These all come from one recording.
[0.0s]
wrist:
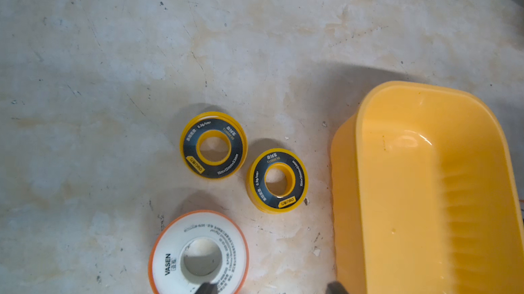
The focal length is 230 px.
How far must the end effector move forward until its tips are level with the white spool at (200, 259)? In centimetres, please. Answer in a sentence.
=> The forward offset of the white spool at (200, 259) from the gripper's fingertips along the tool axis is 7.5 centimetres.
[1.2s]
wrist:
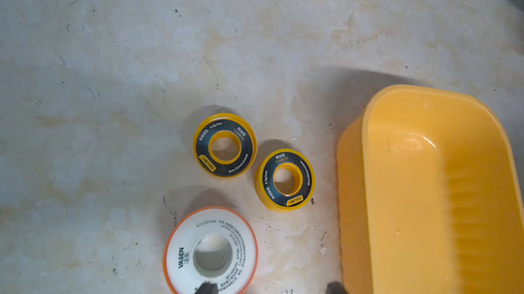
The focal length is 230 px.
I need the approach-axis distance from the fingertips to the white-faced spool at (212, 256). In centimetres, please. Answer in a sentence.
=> The white-faced spool at (212, 256) lies ahead of the gripper tips, along the gripper axis, by 8.2 centimetres.
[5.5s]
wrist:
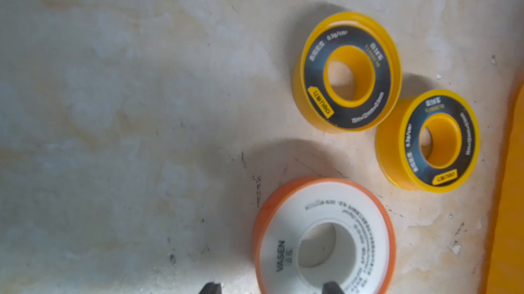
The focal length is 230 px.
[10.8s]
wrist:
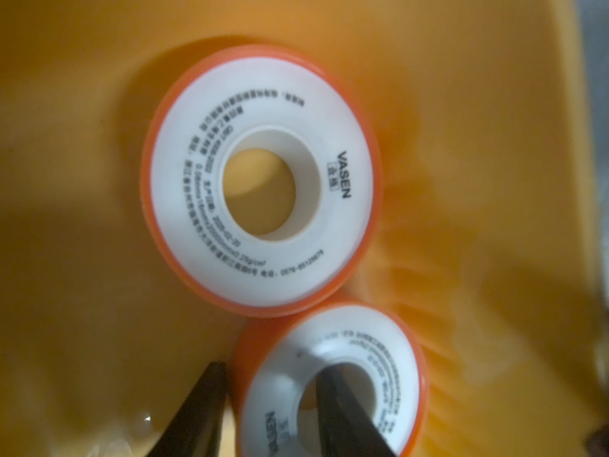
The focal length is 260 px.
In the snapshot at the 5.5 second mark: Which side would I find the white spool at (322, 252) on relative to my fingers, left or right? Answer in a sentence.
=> To bring the tool in line with the white spool at (322, 252), nudge it right.
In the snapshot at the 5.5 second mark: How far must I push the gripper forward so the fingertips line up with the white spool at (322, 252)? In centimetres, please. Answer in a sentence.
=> Along the gripper's pointing direction, the white spool at (322, 252) lies ahead of the fingertips by 3.6 centimetres.
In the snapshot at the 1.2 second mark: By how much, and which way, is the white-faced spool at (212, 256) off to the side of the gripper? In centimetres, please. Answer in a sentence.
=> Measured left/right from the fingertips, the white-faced spool at (212, 256) sits 5.7 centimetres left.
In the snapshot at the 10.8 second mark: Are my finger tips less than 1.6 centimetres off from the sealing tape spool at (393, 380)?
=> no
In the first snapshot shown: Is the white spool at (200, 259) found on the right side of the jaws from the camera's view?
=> no
